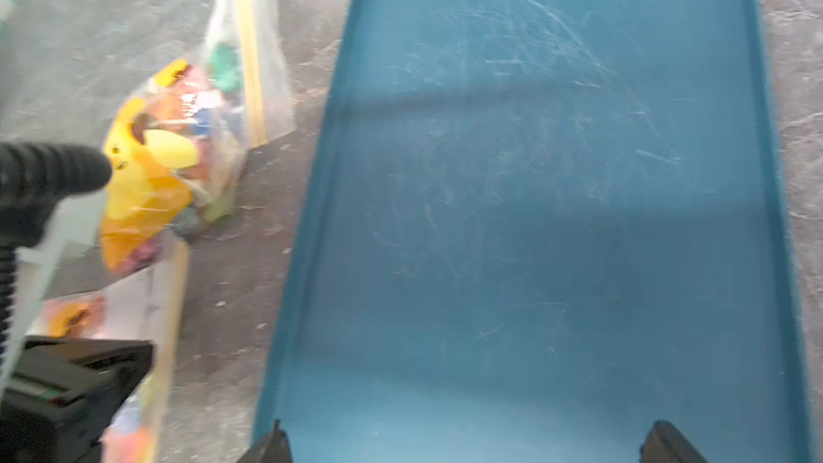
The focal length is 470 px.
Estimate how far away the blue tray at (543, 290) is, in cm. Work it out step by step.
True span ≈ 28.1 cm
Opposite edges: (288, 282), (785, 223)
Apparent span = sqrt((785 - 288)^2 + (282 - 223)^2) = 500 px
Depth = focal length * true span / apparent span = 470 * 28.1 / 500 = 26.4 cm
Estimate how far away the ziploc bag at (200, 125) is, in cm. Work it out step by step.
True span ≈ 21.0 cm
Opposite edges: (101, 251), (277, 29)
Apparent span = sqrt((277 - 101)^2 + (251 - 29)^2) = 283 px
Depth = focal length * true span / apparent span = 470 * 21.0 / 283 = 34.9 cm
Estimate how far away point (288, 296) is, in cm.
30.0
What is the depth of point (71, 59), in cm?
51.9
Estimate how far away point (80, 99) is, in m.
0.481
